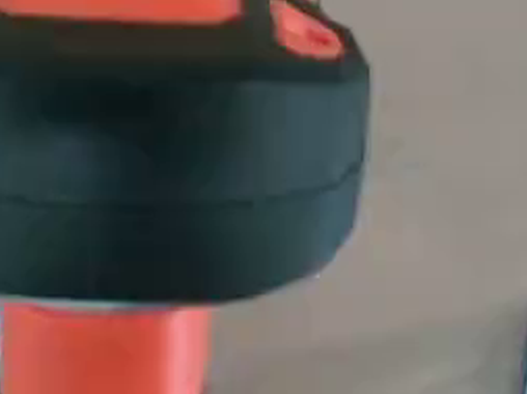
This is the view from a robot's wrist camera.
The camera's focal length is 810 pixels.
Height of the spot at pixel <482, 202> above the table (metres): 0.00
